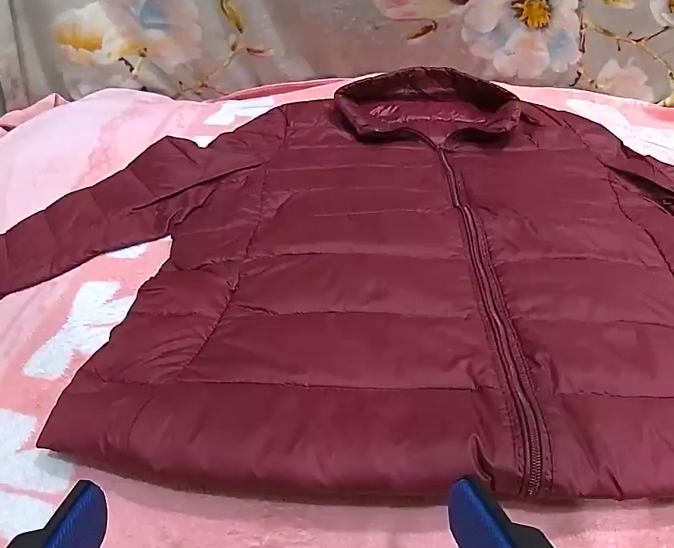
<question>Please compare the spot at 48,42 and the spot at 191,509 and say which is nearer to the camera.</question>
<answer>spot at 191,509</answer>
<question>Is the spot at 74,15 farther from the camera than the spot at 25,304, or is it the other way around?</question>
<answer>spot at 74,15</answer>
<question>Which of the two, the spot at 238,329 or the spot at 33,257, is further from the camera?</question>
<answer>spot at 33,257</answer>
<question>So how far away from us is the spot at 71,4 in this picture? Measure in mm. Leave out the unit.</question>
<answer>563</answer>
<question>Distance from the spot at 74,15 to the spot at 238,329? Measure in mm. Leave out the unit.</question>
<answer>688</answer>
